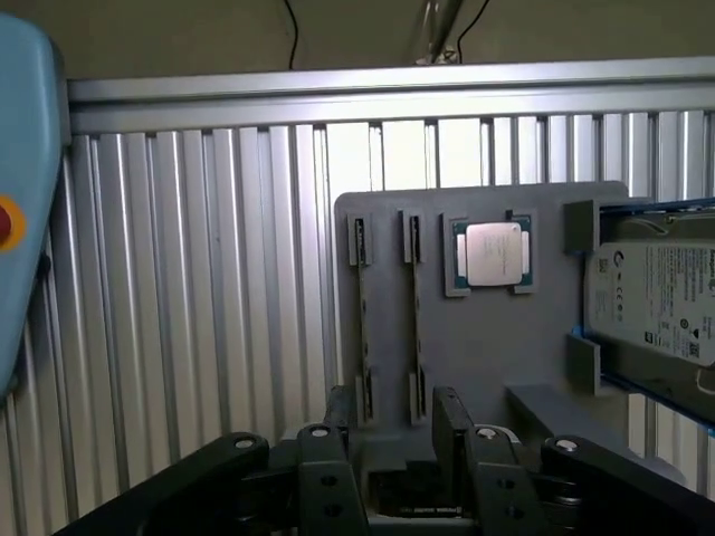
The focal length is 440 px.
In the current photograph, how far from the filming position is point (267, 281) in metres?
0.318

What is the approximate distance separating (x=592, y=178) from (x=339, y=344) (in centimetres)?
21.8

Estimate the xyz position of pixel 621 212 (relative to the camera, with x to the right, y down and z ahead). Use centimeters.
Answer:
(16.0, -3.7, 26.3)

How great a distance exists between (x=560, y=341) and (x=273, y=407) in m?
0.214

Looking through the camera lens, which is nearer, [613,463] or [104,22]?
[613,463]

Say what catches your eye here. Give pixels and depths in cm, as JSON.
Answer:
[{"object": "grey holder tray", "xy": [526, 357], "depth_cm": 31.5}, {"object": "ram", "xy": [416, 324], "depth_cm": 31.0}, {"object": "processor chip", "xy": [492, 256], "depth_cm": 29.6}]

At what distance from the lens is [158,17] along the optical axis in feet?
3.695

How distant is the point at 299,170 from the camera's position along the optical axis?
0.313 m

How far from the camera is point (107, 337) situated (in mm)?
320

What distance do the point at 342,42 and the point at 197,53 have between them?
37.8 centimetres

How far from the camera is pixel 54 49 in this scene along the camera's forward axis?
271mm

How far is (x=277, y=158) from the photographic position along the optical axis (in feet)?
1.025

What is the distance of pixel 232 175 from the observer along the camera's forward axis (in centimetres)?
31.3

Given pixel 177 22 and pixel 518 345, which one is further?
pixel 177 22

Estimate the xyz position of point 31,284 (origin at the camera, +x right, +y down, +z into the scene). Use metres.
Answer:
(-0.210, 0.007, 0.281)

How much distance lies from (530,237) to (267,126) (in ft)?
0.652

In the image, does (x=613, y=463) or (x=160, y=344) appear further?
(x=160, y=344)

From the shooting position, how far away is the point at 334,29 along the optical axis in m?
1.118
